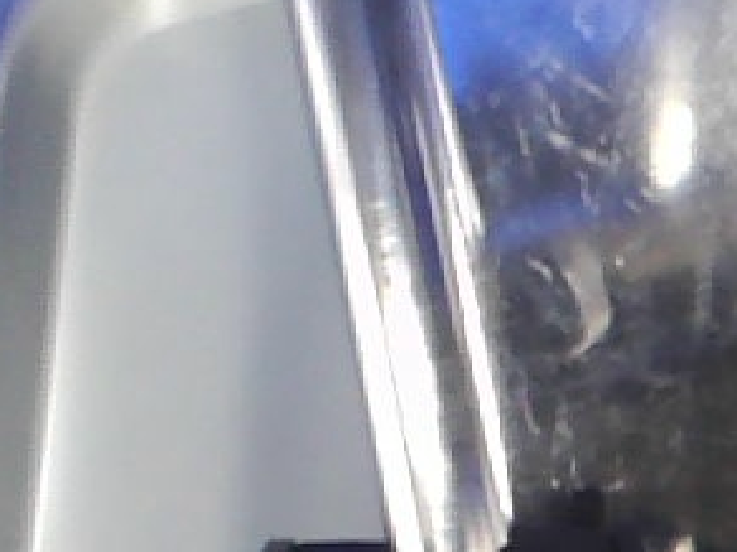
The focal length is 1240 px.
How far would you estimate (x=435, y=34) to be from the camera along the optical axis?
175mm

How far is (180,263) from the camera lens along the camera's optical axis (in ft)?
0.778

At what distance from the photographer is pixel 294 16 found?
169mm

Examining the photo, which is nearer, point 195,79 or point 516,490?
point 516,490

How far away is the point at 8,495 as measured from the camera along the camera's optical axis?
21.8cm

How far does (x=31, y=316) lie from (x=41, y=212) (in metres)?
0.022

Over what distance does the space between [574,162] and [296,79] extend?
0.104 m

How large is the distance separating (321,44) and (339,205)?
24mm

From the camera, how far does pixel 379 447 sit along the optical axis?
0.471 ft

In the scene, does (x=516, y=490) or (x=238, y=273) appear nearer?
(x=516, y=490)

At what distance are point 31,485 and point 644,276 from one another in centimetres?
11.7

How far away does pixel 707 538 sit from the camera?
14.9cm

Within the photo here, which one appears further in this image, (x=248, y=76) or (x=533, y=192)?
(x=248, y=76)

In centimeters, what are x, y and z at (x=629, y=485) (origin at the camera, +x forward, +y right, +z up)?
(15.1, 3.2, -2.6)

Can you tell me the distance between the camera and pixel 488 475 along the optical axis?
14.9cm

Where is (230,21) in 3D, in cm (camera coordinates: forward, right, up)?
(26.1, -2.9, 5.4)

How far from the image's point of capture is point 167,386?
0.732ft

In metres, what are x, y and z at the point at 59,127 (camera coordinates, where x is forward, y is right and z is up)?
(0.252, -0.062, 0.030)

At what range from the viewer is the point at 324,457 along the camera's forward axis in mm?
220

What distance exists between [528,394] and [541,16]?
0.056 meters

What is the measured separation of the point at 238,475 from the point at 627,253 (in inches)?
3.33
